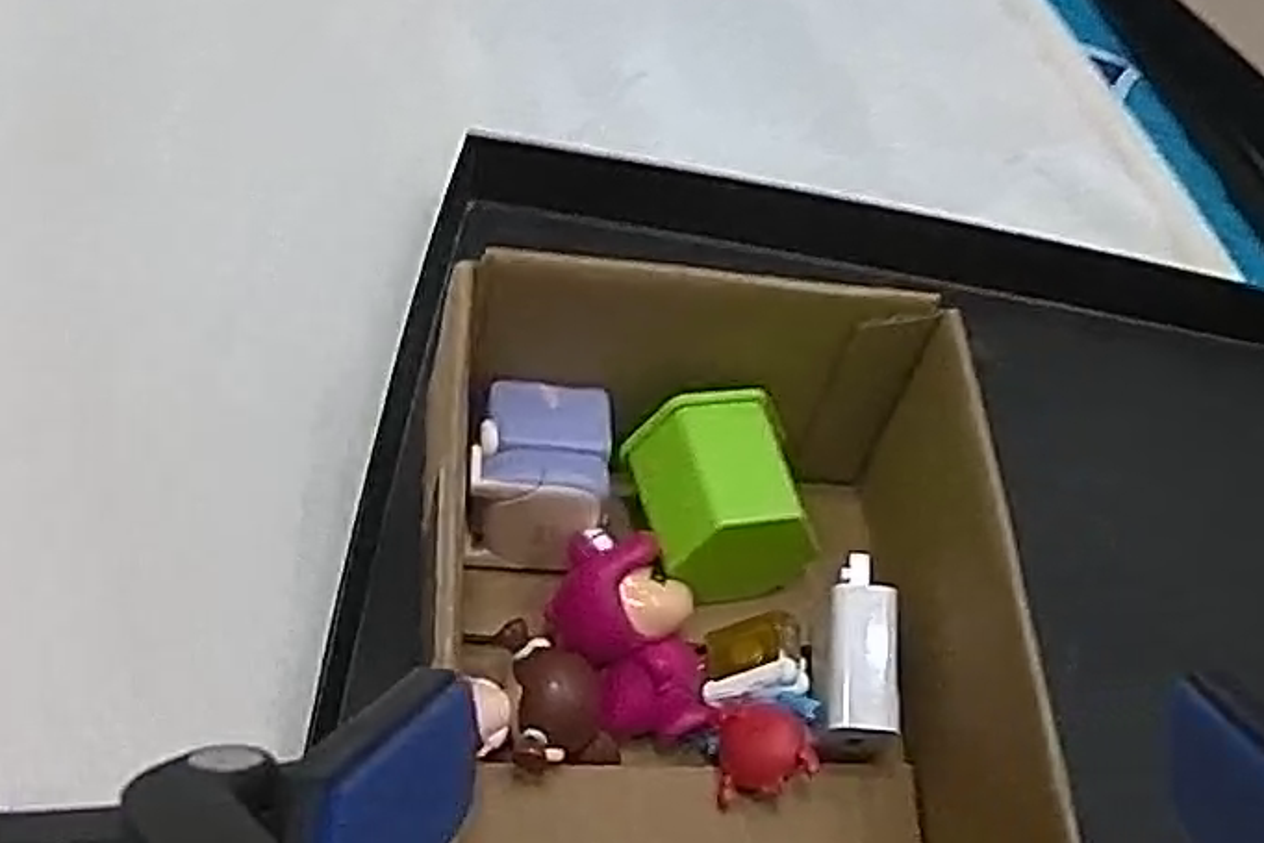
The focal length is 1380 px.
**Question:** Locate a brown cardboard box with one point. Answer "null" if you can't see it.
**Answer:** <992, 532>

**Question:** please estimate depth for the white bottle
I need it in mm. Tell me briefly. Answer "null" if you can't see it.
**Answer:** The camera is 393 millimeters from the white bottle.

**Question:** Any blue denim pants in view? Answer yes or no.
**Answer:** no

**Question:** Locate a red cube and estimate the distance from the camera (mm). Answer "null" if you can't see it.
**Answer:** null

